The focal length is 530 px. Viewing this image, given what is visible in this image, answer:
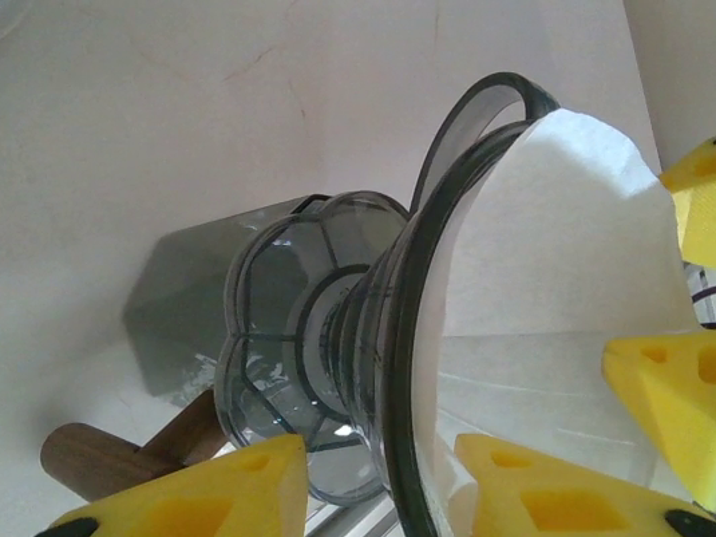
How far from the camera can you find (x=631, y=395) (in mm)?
126

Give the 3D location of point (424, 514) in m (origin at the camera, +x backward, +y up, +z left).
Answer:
(-0.082, -0.039, -0.011)

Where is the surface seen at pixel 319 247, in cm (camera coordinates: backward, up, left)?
(-16.0, 0.6, 1.2)

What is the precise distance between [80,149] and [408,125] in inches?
7.42

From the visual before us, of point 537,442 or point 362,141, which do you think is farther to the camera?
point 362,141

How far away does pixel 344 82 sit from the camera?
29.8cm

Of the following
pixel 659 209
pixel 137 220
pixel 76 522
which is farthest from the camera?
pixel 137 220

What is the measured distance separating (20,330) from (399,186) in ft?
0.68

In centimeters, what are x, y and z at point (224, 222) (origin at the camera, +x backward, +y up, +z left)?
(-24.8, 2.1, 6.3)

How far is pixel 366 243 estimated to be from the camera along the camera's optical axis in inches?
6.54

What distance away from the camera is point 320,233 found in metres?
0.16

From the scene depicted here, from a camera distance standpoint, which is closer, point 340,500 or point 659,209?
point 659,209

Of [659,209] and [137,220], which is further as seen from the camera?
[137,220]

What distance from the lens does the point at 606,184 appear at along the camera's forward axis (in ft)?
0.37

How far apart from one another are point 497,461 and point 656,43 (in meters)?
0.65

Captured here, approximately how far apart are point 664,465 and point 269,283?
0.11m

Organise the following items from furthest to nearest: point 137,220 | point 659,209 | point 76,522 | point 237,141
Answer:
point 237,141, point 137,220, point 659,209, point 76,522

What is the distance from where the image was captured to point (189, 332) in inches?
9.24

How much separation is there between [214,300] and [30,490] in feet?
0.32

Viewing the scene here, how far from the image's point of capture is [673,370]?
11.5cm

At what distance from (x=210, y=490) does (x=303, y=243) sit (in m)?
0.09

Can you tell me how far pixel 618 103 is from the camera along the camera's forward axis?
511 millimetres

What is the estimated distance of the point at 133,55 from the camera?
22.7cm
